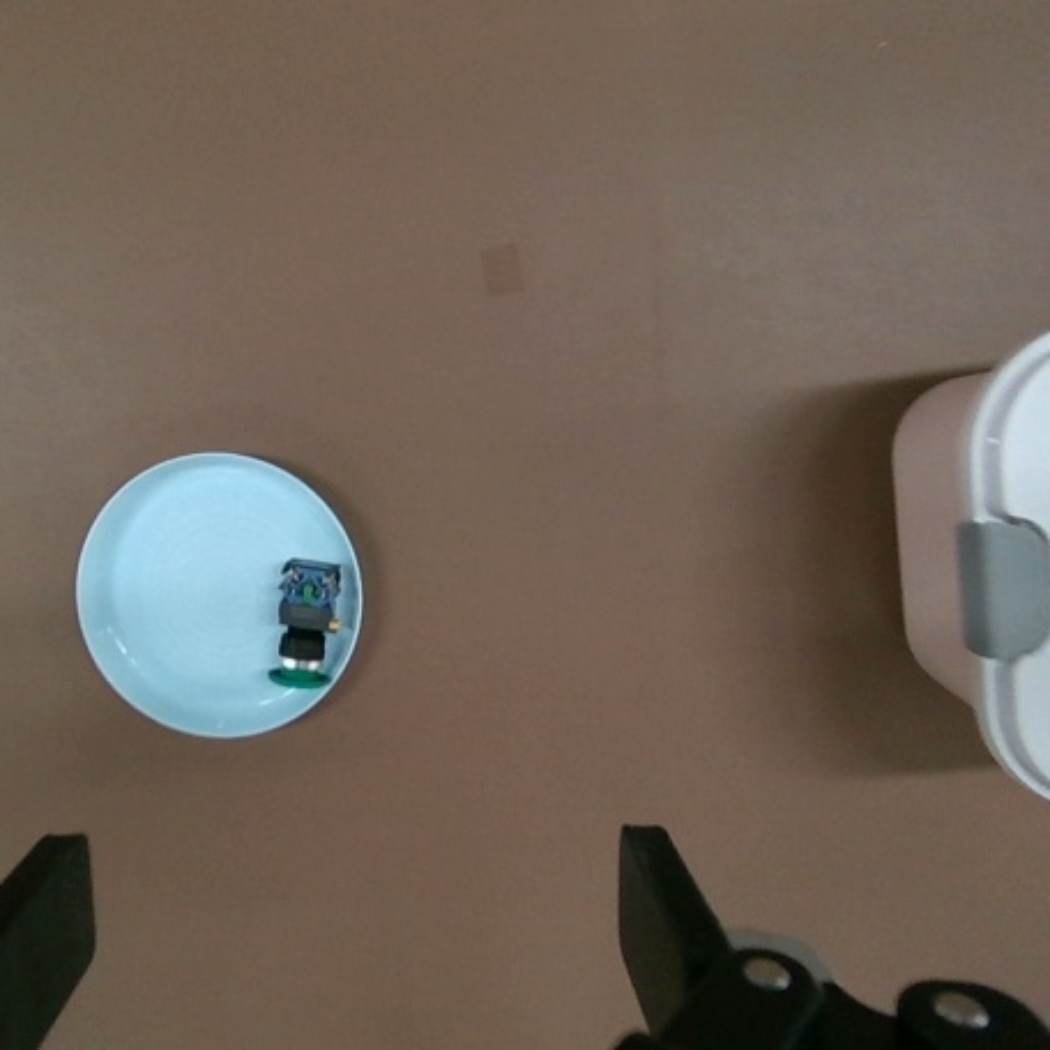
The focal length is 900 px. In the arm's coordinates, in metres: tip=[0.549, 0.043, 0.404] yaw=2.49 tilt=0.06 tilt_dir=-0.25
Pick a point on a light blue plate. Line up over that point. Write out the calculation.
Light blue plate: pixel (187, 549)
Spot straight below the gripper: (437, 532)
Gap right in the image ~ -0.163 m
Gap up in the image ~ -0.010 m
Image right, in the arm's axes = (cos(yaw), sin(yaw)) = (cos(2.49), sin(2.49)) = (-0.795, 0.606)
Image up, in the arm's axes = (-sin(yaw), cos(yaw)) = (-0.606, -0.795)
Move = gap right * image right + gap up * image up = -0.163 * (-0.795, 0.606) + (-0.010) * (-0.606, -0.795) = (0.136, -0.091) m
New position = tip + move = (0.549, 0.043) + (0.136, -0.091) = (0.685, -0.048) m
Distance to move = sqrt(0.136**2 + (-0.091)**2) = 0.164 m
Lined up to begin with (within 0.02 m)? 0.164 >= 0.02, so no
